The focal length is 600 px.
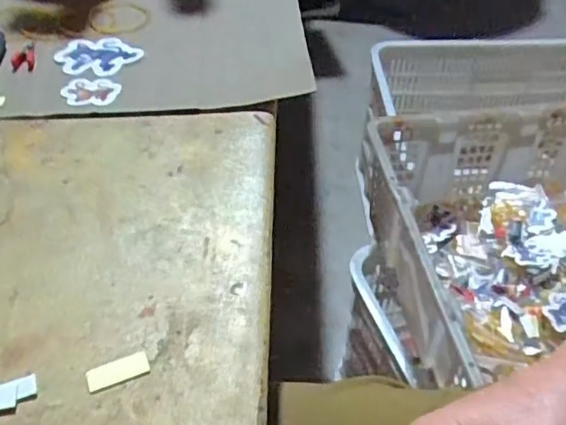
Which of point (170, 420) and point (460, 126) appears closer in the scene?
point (170, 420)

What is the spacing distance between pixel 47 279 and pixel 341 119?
130.1 cm

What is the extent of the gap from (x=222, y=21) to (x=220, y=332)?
0.959 feet

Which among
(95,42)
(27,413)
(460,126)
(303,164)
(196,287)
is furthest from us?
(303,164)

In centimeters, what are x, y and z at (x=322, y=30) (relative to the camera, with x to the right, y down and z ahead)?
(10.6, -48.9, 162.1)

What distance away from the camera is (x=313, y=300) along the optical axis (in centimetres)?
120.4

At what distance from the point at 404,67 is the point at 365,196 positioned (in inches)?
12.72

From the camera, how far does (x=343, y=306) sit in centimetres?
120.8

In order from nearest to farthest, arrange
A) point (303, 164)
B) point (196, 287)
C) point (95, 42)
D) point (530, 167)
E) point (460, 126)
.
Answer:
point (196, 287) < point (95, 42) < point (460, 126) < point (530, 167) < point (303, 164)

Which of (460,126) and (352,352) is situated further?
(352,352)

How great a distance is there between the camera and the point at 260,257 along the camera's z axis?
13.19 inches

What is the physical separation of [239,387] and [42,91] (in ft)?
0.883

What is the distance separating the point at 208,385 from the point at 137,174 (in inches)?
5.95

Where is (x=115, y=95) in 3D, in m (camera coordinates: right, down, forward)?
(-0.116, -0.081, 0.421)

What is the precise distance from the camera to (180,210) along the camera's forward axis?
0.360 meters

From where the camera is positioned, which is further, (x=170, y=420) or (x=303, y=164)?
(x=303, y=164)

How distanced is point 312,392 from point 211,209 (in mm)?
140

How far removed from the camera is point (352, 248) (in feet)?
4.213

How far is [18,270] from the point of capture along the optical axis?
1.068 ft

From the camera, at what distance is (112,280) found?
321 mm

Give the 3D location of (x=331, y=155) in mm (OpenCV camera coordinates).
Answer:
(122, -143, 1513)

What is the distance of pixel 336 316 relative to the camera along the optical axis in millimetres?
1208

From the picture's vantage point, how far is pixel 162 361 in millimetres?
290
